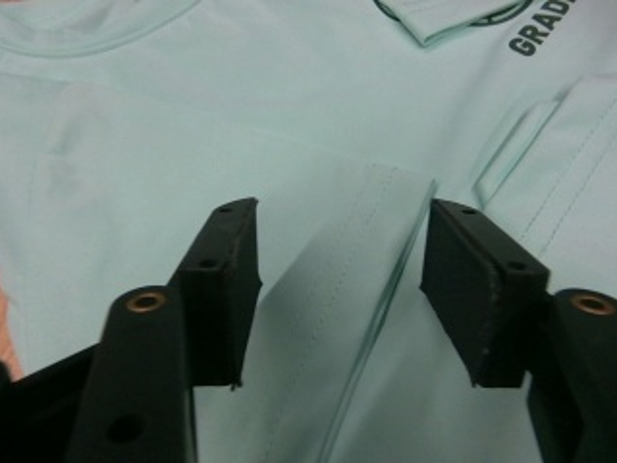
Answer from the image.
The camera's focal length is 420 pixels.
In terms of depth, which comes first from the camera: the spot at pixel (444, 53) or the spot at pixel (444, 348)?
The spot at pixel (444, 348)
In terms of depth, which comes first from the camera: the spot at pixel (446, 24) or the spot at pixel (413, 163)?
The spot at pixel (413, 163)
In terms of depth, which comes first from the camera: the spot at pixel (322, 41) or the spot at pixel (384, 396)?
The spot at pixel (384, 396)
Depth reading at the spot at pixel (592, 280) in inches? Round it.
4 inches
